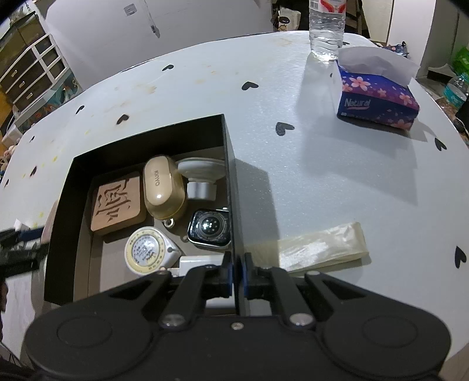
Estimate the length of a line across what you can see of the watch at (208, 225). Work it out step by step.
True span ≈ 3.5 cm
Endpoints: (208, 246), (209, 210)
Apparent span = √((209 − 208)² + (246 − 210)²) = 36 px
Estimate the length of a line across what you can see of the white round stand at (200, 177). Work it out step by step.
True span ≈ 3.9 cm
Endpoints: (200, 199), (201, 158)
Apparent span = √((201 − 200)² + (199 − 158)²) = 41 px
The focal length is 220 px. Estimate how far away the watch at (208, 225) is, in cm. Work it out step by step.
Depth = focal length × true span ÷ apparent span = 220 × 3.5 ÷ 36 = 21.4 cm
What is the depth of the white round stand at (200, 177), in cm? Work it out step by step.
Depth = focal length × true span ÷ apparent span = 220 × 3.9 ÷ 41 = 20.9 cm
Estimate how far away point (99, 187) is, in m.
0.240
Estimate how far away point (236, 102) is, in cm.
30.2
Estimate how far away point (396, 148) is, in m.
0.227
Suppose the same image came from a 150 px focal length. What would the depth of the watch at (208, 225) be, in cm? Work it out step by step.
Depth = focal length × true span ÷ apparent span = 150 × 3.5 ÷ 36 = 14.6 cm
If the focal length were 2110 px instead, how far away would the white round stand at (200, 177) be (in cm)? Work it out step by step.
Depth = focal length × true span ÷ apparent span = 2110 × 3.9 ÷ 41 = 200.7 cm
